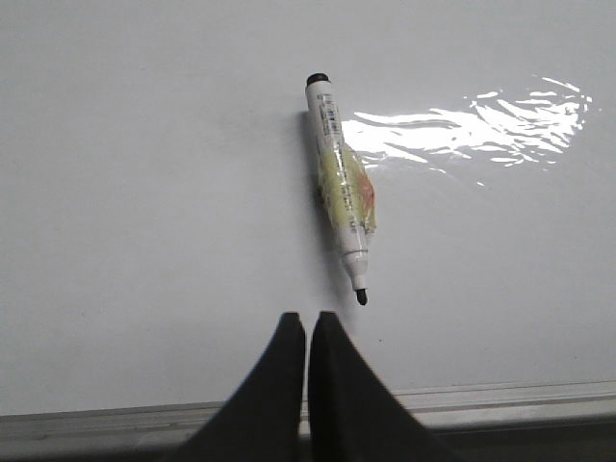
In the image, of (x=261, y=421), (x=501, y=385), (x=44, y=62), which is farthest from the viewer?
(x=44, y=62)

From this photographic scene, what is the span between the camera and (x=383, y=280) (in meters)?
0.254

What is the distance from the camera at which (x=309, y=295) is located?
0.823 ft

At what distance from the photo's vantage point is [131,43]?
0.980ft

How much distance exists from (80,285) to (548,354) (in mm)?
243

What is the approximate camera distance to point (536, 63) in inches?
11.89

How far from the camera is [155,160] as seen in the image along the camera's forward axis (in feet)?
0.898

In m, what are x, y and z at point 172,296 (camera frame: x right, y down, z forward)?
(-0.071, 0.044, 0.249)

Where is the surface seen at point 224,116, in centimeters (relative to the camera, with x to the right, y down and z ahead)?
(-5.0, -5.7, 28.4)

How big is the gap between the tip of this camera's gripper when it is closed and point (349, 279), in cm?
14.0

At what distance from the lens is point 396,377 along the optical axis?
0.239m

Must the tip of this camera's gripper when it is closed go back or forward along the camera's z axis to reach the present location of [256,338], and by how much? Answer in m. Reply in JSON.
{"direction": "forward", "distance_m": 0.127}

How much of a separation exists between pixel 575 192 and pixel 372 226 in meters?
0.120

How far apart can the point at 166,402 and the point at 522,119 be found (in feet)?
0.829

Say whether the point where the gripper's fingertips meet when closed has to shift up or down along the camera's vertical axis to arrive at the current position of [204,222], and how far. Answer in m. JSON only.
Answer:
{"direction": "up", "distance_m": 0.027}

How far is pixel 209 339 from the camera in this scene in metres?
0.242

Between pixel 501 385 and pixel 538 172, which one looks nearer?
pixel 501 385

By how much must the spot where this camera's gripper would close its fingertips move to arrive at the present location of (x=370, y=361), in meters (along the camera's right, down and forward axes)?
(0.031, 0.043, 0.125)

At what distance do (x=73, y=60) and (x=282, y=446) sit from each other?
0.973 ft

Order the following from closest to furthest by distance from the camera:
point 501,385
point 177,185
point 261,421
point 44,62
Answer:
point 261,421 → point 501,385 → point 177,185 → point 44,62

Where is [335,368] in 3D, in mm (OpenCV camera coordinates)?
(5, 28, 86)

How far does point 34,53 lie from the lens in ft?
0.965

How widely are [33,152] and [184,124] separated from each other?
85 millimetres

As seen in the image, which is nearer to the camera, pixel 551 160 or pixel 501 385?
pixel 501 385

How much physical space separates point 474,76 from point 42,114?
0.857 ft

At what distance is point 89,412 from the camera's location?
0.229 meters

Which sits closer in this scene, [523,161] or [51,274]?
[51,274]
